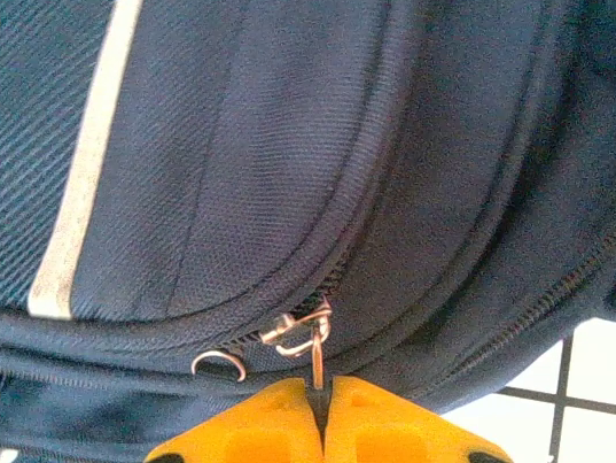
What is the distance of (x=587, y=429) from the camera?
0.545 feet

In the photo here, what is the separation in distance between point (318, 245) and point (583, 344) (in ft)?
0.45

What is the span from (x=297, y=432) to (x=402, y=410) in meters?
0.02

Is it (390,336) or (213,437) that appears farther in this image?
(390,336)

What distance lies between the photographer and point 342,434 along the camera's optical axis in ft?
0.22

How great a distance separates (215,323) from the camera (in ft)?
0.28

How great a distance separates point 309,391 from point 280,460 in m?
0.02

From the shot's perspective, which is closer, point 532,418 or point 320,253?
point 320,253

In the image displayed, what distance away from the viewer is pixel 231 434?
0.07 meters

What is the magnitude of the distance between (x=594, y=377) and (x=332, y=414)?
5.60 inches

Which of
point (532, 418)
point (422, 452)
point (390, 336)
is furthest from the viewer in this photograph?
point (532, 418)

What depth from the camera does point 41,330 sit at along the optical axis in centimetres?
8.4

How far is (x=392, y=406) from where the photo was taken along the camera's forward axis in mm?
76

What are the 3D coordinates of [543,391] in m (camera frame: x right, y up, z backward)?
(0.089, -0.061, -0.169)

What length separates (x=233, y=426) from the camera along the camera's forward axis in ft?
0.23

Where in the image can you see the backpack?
(289,130)

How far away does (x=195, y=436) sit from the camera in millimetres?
68

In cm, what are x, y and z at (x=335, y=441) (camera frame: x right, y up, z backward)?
(0.4, -3.0, -6.5)
